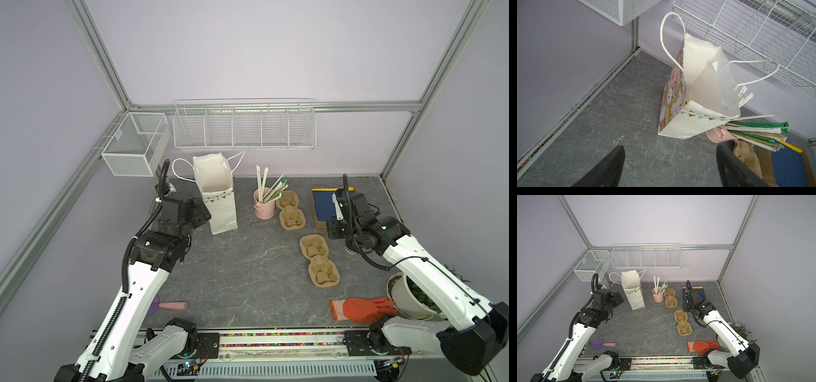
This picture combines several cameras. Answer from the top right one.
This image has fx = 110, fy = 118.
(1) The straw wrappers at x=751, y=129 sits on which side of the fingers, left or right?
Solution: right
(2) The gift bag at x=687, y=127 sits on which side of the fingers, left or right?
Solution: right
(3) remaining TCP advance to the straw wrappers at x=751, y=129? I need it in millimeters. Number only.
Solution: 189
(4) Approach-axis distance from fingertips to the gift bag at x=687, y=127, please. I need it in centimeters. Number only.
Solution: 16.3
